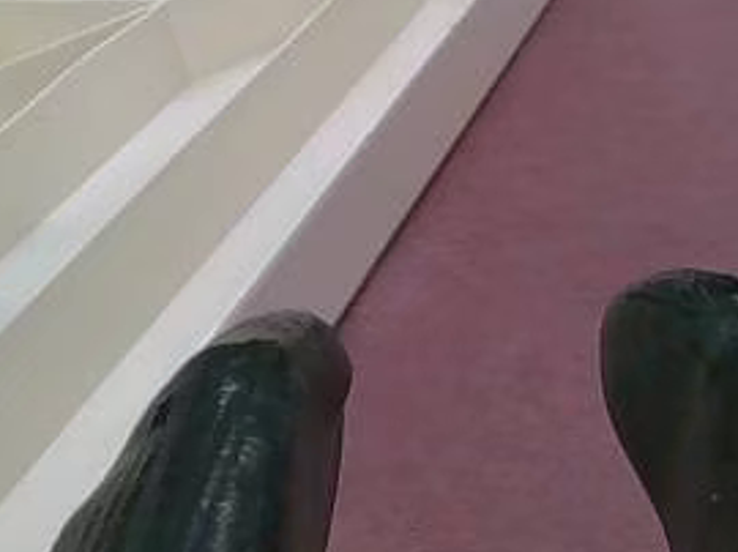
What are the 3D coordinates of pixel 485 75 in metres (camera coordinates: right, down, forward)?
(0.039, -0.067, 0.366)

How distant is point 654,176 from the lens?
1.039ft

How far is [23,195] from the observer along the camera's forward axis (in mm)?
340

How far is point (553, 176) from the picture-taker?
0.327 m

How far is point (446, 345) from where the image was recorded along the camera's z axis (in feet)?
0.894

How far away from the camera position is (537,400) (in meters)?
0.251

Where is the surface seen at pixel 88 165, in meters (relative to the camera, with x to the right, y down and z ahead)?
(-0.092, -0.037, 0.367)

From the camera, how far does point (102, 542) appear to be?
64mm

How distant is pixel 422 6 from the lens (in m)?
0.436

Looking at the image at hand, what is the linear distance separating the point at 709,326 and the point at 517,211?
23.4 cm

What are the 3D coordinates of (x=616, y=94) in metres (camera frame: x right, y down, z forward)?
(0.081, -0.060, 0.362)

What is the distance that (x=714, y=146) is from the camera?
0.325 metres

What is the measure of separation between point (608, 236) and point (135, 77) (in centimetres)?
17.9

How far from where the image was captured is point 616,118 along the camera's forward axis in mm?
350
